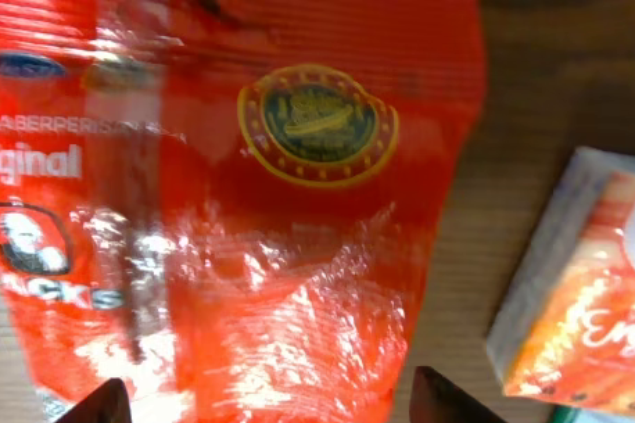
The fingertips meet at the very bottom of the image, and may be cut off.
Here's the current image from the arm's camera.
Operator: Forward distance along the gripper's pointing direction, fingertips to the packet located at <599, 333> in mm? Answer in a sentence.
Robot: The forward offset of the packet located at <599, 333> from the gripper's fingertips along the gripper's pointing direction is 28 mm.
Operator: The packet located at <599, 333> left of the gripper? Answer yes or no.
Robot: no
